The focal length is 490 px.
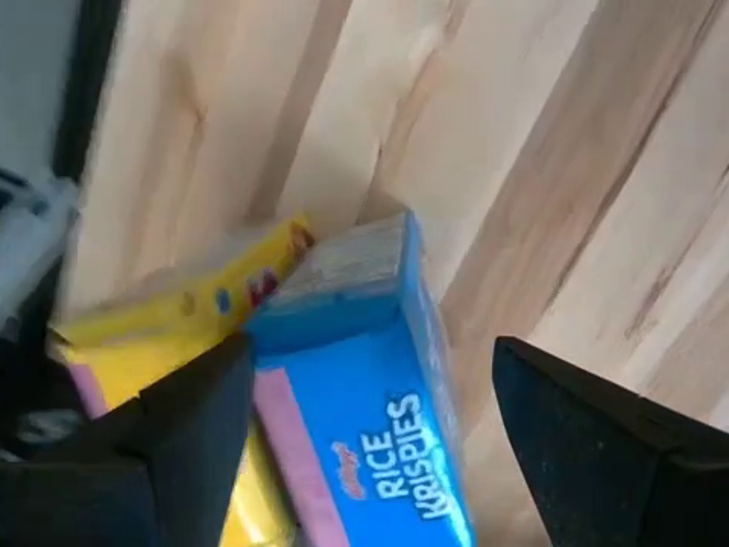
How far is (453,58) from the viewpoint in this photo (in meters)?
0.206

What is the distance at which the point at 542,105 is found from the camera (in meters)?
0.208

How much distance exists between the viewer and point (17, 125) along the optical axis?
23.5cm

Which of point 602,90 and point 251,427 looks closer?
point 251,427

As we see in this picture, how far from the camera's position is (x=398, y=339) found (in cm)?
11.9

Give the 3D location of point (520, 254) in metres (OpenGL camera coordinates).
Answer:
(0.070, 0.008, -0.227)

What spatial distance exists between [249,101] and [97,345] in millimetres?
144

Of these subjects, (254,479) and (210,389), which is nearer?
(210,389)

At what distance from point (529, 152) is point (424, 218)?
5.2cm

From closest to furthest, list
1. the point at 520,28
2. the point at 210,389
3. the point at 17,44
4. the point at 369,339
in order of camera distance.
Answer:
the point at 210,389 < the point at 369,339 < the point at 520,28 < the point at 17,44

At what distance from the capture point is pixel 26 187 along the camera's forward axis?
243 mm

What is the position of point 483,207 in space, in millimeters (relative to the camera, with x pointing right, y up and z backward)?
(53, 29, -222)

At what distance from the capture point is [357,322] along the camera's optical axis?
12.2 centimetres

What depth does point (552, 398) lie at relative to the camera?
8.4 centimetres

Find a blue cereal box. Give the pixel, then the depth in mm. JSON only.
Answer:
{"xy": [359, 411], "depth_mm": 125}

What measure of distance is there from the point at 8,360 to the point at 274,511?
0.225 metres

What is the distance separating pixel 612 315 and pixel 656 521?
0.183 meters

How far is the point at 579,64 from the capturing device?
0.202 m
